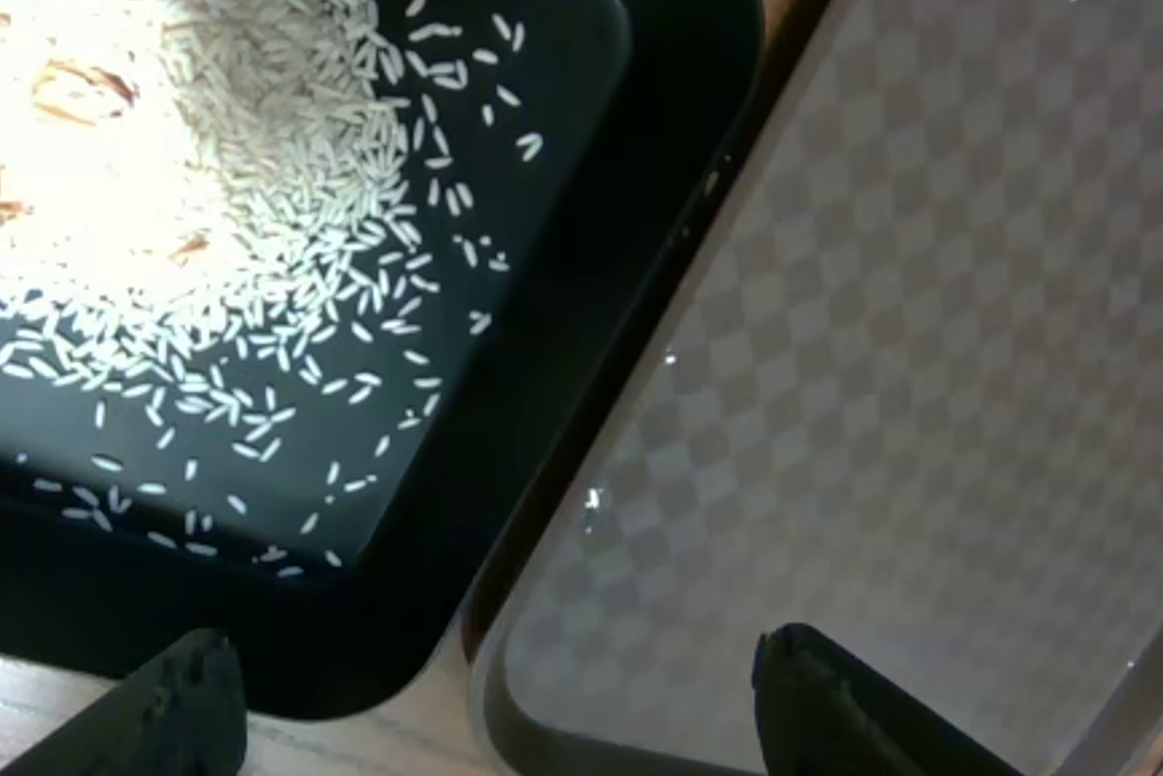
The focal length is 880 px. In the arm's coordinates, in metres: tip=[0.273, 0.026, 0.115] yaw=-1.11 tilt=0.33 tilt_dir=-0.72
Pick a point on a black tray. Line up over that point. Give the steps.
Black tray: pixel (541, 283)
Spot straight below the gripper: (328, 341)
Gap right in the picture ≈ 0.051 m
Gap up in the picture ≈ 0.013 m
Picture right, in the arm's axes = (cos(yaw), sin(yaw)) = (cos(-1.11), sin(-1.11)) = (0.445, -0.896)
Picture up, in the arm's axes = (-sin(yaw), cos(yaw)) = (0.896, 0.445)
Move = gap right × picture right + gap up × picture up = 0.051 × (0.445, -0.896) + 0.013 × (0.896, 0.445) = (0.034, -0.040) m
Goal = tip + move = (0.273, 0.026) + (0.034, -0.040) = (0.307, -0.014) m
Length of the move = √(0.034² + (-0.040)²) = 0.052 m
Lined up to begin with (within 0.02 m)? 0.052 ≥ 0.02, so no
